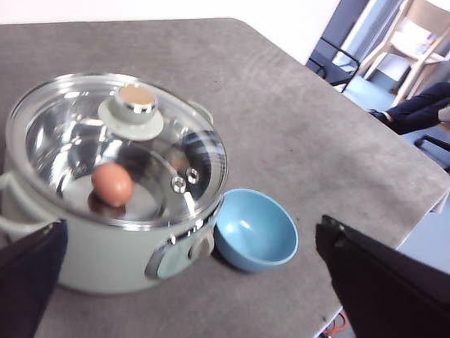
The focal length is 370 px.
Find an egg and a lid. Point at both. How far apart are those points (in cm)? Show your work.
Egg: pixel (111, 181), depth ≈ 43.1 cm
Lid: pixel (79, 122), depth ≈ 45.9 cm
Difference across the image ≈ 8.5 cm
Depth difference = 45.9 − 43.1 = 2.8 cm
Straight-line distance = √(difference across the image² + depth difference²) = √(8.5² + 2.8²) = 8.9 cm
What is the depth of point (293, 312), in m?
0.475
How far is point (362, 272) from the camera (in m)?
0.105
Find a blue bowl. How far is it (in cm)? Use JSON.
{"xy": [256, 233], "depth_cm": 53.1}
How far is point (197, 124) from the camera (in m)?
0.485
